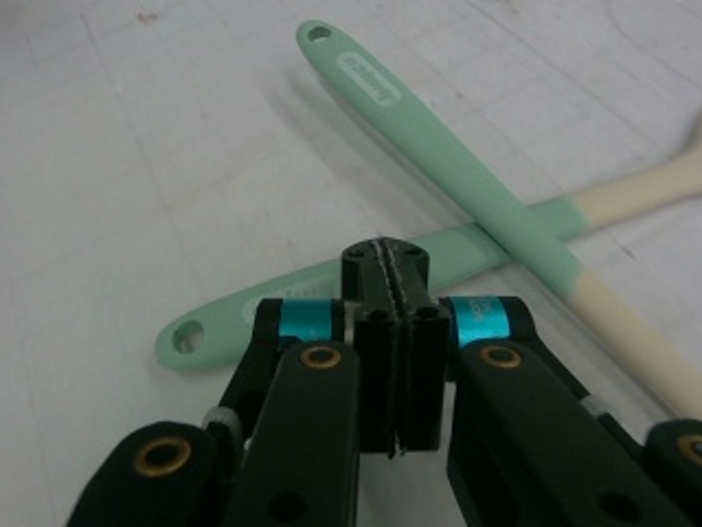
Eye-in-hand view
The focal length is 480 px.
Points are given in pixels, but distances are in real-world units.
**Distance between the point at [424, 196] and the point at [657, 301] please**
Close to 60 mm.

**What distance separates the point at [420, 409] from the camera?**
About 78 mm.

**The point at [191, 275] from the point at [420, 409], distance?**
That's roughly 74 mm.

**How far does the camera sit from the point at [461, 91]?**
Close to 149 mm.

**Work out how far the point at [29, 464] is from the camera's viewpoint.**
The point at [29, 464] sits about 105 mm away.

